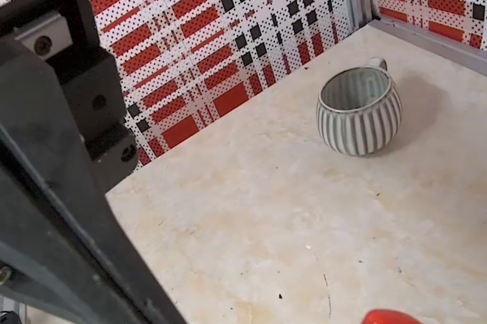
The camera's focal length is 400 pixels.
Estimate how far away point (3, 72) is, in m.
0.10
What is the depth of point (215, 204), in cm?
58.2
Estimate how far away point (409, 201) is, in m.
0.46
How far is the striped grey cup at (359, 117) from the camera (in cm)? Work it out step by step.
True size ≈ 11.0 cm
Opposite edges: (345, 69), (371, 154)
Apparent size = √((371 − 345)² + (154 − 69)²) = 89 px
Distance = focal length × true size / apparent size = 400 × 11.0 / 89 = 49.4 cm
